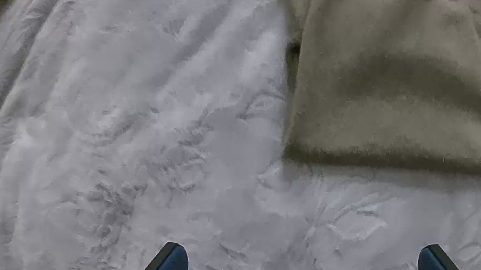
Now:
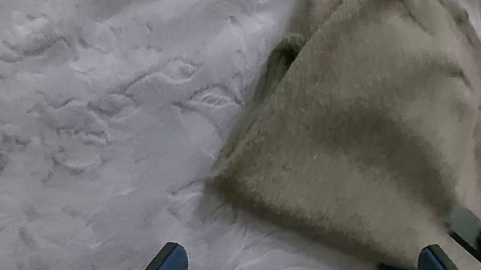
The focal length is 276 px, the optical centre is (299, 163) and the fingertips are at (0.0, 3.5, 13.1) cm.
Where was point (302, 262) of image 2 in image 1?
[377, 187]
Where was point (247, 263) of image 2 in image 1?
[333, 202]
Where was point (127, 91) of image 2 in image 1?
[202, 123]
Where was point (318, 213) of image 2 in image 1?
[369, 144]
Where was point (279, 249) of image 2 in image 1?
[355, 183]
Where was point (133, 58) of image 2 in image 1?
[195, 104]
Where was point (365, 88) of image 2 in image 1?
[361, 44]
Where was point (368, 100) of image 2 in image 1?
[367, 51]
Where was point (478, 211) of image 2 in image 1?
out of view
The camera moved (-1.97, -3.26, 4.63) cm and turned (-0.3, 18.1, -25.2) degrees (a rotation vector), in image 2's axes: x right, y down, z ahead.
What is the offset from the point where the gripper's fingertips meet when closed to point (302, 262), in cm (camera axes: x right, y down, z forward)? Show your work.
Match in image 1: (377, 187)
Lens distortion: small
Without the rotation = (377, 187) rotated by (0.3, -18.1, 25.2) degrees = (274, 196)
Parallax in y = 196 − 262 = -66 px
Pixels from centre = 196 − 163 = 33 px
Depth = (focal length × move down − pixels from centre × move ahead) / parallax = (276 × (-3.26) − 33 × 4.63) / (-66) = (-899.76 − 152.79) / (-66) = -1052.55 / (-66) = 15.9 cm
Right of the camera ≈ 0.1 cm
Down from the camera ≈ 6.0 cm
Offset = (right, down, depth) − fingertips = (0.1, 6.0, 15.9) − (0.0, 3.5, 13.1) = (0.1, 2.5, 2.8) cm
Between the fingers? no
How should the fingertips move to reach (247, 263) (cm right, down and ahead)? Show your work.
Match in image 1: (333, 202)
Lens distortion: too large to triangulate
Depth ≈ 13.7 cm
Right of the camera ≈ -2.7 cm
Down from the camera ≈ 5.3 cm
Offset = (right, down, depth) − fingertips = (-2.7, 5.3, 13.7) − (0.0, 3.5, 13.1) = (-2.7, 1.8, 0.6) cm
Between the fingers? no
